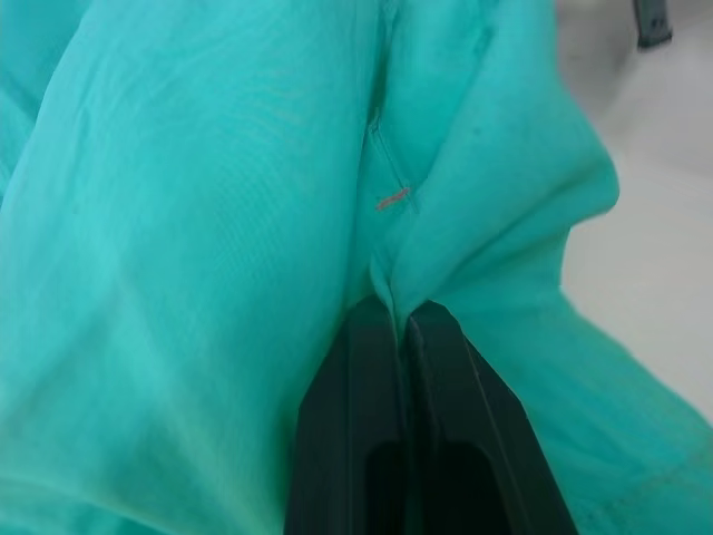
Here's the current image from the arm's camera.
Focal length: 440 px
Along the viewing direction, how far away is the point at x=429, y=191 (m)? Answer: 0.089 m
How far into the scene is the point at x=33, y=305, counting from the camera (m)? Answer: 0.083 m
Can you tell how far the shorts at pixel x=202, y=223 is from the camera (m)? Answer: 0.079 m
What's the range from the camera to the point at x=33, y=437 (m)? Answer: 0.077 m
